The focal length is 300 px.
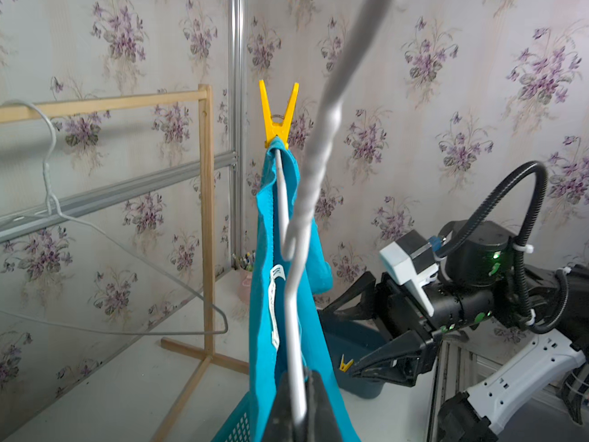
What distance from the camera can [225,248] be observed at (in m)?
1.117

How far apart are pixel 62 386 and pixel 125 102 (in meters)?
0.660

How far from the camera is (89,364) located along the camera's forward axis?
29.47 inches

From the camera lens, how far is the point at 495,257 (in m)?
0.333

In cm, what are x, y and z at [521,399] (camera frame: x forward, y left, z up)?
(50.9, -38.3, -28.2)

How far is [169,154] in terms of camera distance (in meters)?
0.812

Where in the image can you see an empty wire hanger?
[53, 199]

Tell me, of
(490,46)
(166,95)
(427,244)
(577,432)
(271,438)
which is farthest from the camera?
(577,432)

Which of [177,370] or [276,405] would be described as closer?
[276,405]

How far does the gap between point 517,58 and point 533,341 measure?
516 millimetres

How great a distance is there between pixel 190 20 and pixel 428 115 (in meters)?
0.627

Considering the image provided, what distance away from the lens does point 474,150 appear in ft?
2.287

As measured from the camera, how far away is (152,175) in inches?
29.41

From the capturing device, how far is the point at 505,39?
0.606m

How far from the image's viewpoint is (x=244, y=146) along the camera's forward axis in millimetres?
999

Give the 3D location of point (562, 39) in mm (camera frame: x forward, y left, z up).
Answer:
(564, -518, 329)

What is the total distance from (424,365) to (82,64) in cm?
74.4

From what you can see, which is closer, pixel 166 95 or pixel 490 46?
pixel 166 95
